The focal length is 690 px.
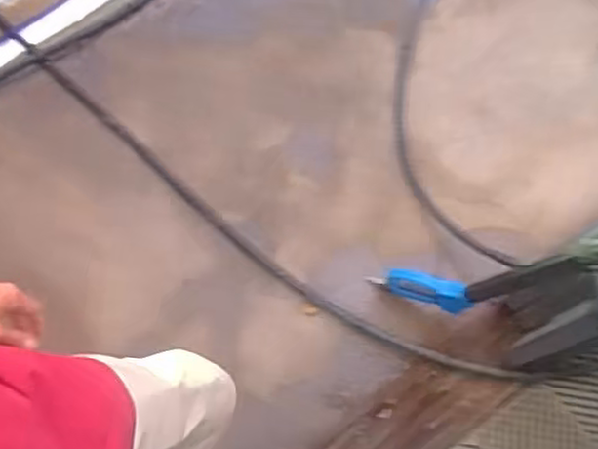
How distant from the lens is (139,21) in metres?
1.685

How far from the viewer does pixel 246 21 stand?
1768mm

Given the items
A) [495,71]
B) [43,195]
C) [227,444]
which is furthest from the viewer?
[495,71]

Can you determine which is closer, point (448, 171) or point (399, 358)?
point (399, 358)

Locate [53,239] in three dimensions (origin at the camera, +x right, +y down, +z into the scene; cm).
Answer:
(-56.1, 3.5, 155.1)

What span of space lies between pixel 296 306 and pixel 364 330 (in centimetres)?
15.7

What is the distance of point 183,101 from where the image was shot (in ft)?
5.497

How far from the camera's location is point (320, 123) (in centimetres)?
170.0

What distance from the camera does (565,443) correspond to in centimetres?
146.1

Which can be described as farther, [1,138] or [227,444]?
[1,138]

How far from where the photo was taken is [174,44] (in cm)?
169.7

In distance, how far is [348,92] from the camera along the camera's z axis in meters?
1.735

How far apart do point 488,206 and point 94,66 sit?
996mm

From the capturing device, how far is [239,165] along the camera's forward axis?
1.649 m

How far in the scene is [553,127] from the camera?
67.56 inches

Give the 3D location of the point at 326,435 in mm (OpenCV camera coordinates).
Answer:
(57, 443, 1440)

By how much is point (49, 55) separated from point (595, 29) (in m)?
1.385

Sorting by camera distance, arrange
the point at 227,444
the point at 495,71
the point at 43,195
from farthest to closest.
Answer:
the point at 495,71
the point at 43,195
the point at 227,444

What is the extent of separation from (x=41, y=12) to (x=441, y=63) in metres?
1.001

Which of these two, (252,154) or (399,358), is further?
(252,154)

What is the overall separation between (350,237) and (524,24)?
734 mm

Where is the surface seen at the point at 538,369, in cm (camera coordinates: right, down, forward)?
(50.4, 30.8, 148.5)

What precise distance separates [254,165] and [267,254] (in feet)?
0.741
